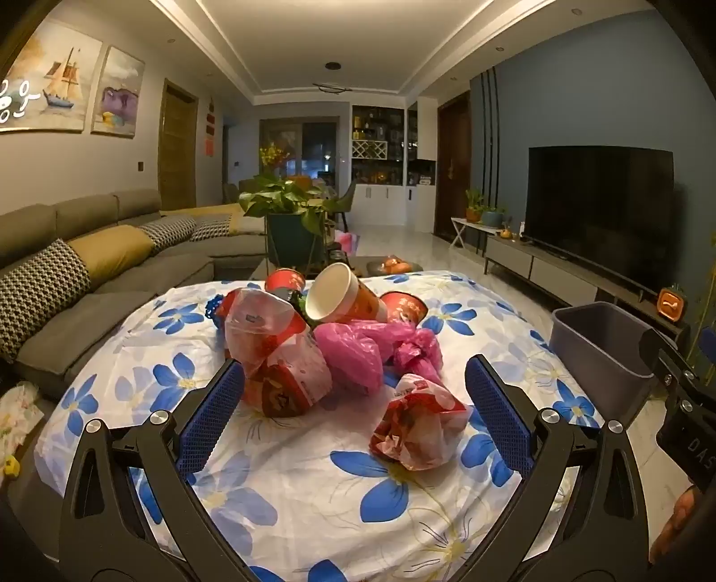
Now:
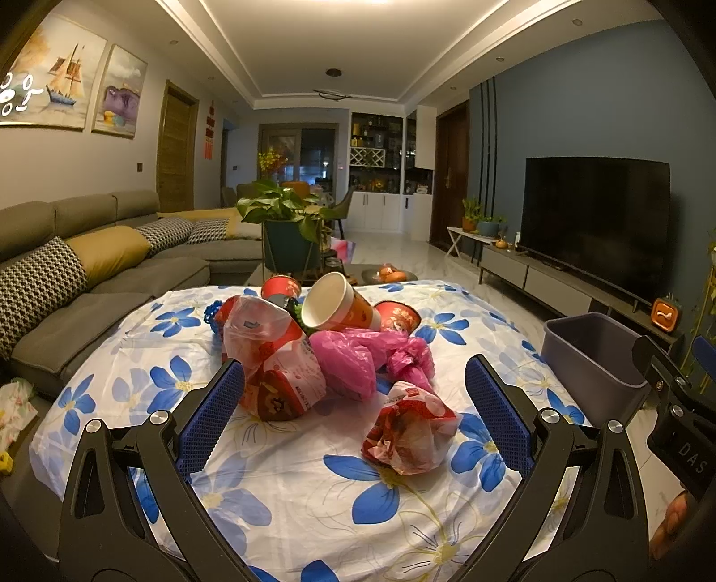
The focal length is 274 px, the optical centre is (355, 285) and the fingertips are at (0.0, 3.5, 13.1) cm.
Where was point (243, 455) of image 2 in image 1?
[247, 453]
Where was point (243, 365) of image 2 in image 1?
[244, 363]
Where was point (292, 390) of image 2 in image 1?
[297, 385]
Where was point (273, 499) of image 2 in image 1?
[278, 498]
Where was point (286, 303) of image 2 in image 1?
[290, 296]
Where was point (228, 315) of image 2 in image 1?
[229, 309]
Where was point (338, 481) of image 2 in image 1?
[346, 478]
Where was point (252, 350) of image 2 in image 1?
[255, 345]
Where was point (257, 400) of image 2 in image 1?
[261, 395]
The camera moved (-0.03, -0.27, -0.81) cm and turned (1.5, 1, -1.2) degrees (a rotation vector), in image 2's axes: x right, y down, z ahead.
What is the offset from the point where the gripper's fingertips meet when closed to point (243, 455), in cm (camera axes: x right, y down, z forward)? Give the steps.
Match in image 1: (247, 453)
Lens distortion: too large to triangulate
Depth by eye ≈ 20.6 cm
Right of the camera ≈ -10.7 cm
Down from the camera ≈ 16.1 cm
Offset = (right, down, depth) − fingertips = (-10.7, 16.1, 20.6) − (0.0, 3.5, 13.1) = (-10.7, 12.6, 7.5) cm
If I closed now, would that point be between the fingertips? no
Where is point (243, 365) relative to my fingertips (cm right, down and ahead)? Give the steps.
Match in image 1: (244, 363)
Lens distortion: small
Corrected for the turn = (244, 363) rotated by (-1.5, -1, 1.2) degrees = (236, 369)
Disparity in x = 236 − 243 = -7 px, too small to triangulate
Depth by eye ≈ 22.4 cm
Right of the camera ≈ -10.1 cm
Down from the camera ≈ 7.2 cm
Offset = (right, down, depth) − fingertips = (-10.1, 7.2, 22.4) − (0.0, 3.5, 13.1) = (-10.1, 3.7, 9.3) cm
If I closed now, would that point be between the fingertips? no
